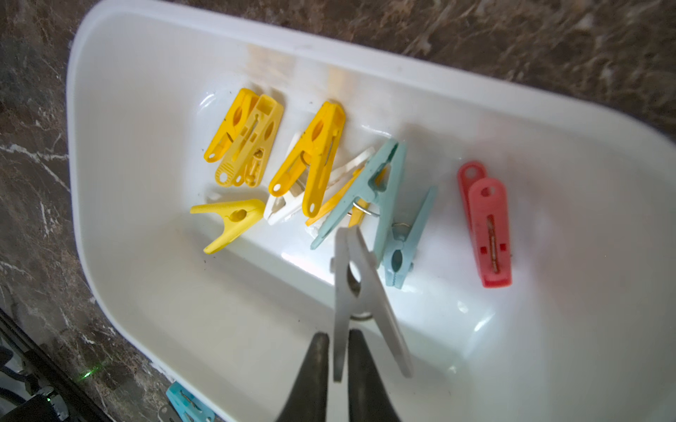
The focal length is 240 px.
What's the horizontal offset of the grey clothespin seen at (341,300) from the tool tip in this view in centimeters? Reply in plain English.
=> With respect to the gripper tips, the lateral displacement of the grey clothespin seen at (341,300) is 0.1 cm to the right.
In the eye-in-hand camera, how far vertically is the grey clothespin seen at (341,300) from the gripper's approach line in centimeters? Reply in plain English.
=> The end-effector-frame vertical offset from the gripper line to the grey clothespin seen at (341,300) comes out to 2.2 cm up.
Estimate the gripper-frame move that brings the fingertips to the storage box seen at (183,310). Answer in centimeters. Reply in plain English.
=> Measured from the fingertips in the end effector's frame, the storage box seen at (183,310) lies 10.4 cm to the left, 3.9 cm down and 5.0 cm forward.
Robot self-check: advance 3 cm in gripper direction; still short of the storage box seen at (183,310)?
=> Yes.
